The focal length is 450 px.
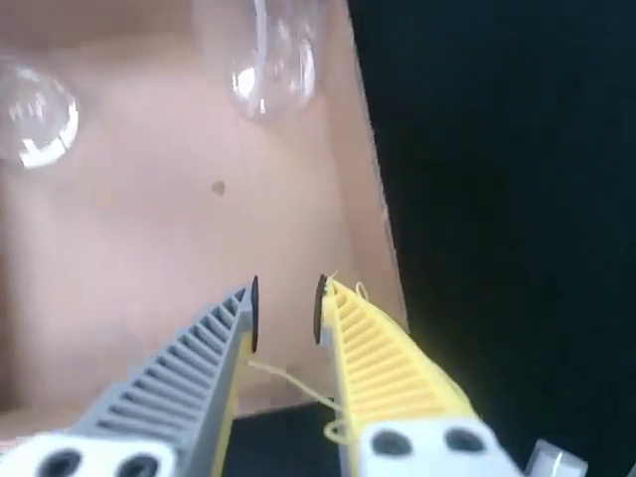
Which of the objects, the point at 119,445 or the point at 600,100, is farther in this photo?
the point at 600,100

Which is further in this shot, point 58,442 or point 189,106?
point 189,106

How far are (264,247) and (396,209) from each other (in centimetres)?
5.9

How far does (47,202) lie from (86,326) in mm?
58

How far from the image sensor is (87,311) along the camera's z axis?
19.3 cm

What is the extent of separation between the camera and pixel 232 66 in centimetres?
21.1

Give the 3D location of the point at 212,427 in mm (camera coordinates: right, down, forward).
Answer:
(-19, 38, 89)

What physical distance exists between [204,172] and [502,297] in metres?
0.138

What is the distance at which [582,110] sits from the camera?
7.83 inches

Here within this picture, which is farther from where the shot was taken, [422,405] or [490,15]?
[490,15]

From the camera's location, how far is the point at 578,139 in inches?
7.75

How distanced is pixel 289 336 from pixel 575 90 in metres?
0.165

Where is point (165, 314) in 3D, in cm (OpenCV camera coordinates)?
(-6.0, 3.5, 19.3)

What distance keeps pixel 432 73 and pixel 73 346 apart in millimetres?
195

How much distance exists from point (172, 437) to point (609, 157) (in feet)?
0.672

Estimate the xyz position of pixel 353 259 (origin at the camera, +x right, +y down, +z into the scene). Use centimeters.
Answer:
(2.0, 1.2, 19.7)

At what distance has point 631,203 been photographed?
0.629 ft

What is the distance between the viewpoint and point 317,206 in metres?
0.202

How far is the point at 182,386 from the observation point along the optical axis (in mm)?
91

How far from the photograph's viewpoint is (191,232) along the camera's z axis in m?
0.199

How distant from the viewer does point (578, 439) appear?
0.176 meters
